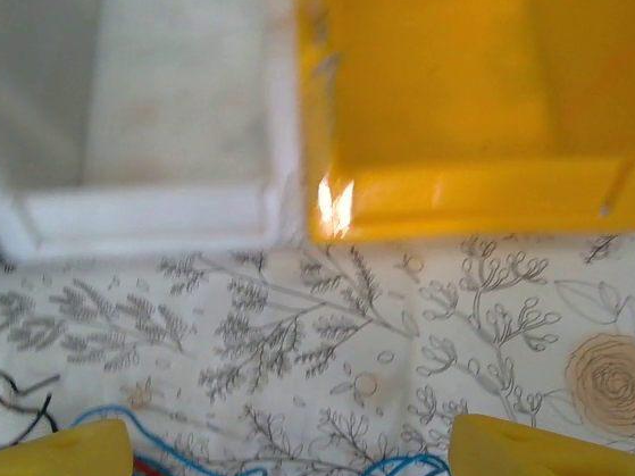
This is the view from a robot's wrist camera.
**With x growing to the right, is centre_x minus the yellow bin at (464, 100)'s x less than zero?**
yes

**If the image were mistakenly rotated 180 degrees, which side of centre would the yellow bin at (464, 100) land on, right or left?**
left

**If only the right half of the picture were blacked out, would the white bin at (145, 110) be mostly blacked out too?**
no

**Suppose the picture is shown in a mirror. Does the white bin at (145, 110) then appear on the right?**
yes

